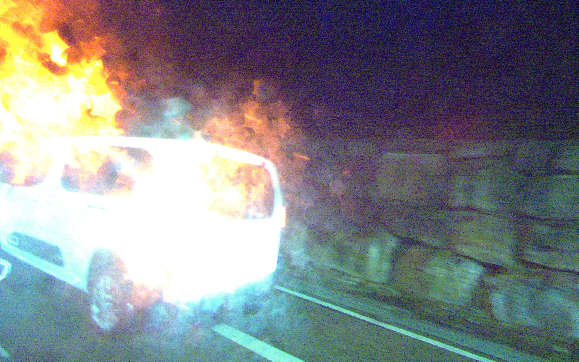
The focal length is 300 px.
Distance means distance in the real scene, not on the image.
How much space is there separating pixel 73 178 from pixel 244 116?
380 inches

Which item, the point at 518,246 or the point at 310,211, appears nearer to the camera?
the point at 518,246

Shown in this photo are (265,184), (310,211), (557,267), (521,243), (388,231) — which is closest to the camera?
(265,184)

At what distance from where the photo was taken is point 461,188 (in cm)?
465

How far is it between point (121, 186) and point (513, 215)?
515 centimetres

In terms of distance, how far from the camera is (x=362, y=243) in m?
5.26

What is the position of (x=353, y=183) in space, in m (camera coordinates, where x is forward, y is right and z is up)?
(5.60, 1.18, 0.10)

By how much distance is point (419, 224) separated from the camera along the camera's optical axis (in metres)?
4.85

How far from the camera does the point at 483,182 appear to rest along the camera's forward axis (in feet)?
14.9

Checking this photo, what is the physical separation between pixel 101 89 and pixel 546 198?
1988 centimetres

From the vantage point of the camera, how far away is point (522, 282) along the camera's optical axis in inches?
160

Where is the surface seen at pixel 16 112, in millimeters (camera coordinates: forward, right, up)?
(23169, -21340, 5759)

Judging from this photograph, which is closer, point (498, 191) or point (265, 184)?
point (265, 184)

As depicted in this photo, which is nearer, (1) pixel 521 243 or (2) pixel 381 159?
(1) pixel 521 243

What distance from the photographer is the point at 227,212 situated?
2624 mm

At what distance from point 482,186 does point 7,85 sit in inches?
1064

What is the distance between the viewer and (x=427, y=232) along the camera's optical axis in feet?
15.7

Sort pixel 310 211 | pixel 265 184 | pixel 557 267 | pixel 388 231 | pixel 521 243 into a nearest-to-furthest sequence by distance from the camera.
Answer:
pixel 265 184 → pixel 557 267 → pixel 521 243 → pixel 388 231 → pixel 310 211

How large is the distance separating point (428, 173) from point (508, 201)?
1.17 m

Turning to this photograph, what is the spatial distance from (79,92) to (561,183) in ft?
74.5

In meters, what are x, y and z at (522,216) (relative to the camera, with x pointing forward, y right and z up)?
(4.36, 3.39, -0.39)

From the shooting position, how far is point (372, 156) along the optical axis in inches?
218

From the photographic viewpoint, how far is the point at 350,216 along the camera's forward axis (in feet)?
18.0
